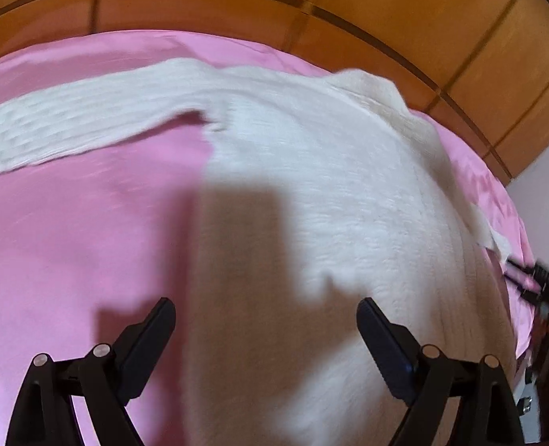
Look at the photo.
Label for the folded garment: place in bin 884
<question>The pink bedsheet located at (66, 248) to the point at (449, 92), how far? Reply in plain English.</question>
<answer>It comes to 776 mm.</answer>
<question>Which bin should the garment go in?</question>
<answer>The garment should go in bin 884.</answer>
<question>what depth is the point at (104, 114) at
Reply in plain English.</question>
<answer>The depth is 171 mm.</answer>
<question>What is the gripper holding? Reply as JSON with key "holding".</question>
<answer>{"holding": null}</answer>
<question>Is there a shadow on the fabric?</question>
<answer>Yes, there is.</answer>
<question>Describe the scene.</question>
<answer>A pale garment with long sleeves is spread out over a pink cloth. Black gripper fingers reach in from the bottom, and part of another dark device shows at the right edge. A brown surface with dark lines is visible at the top.</answer>
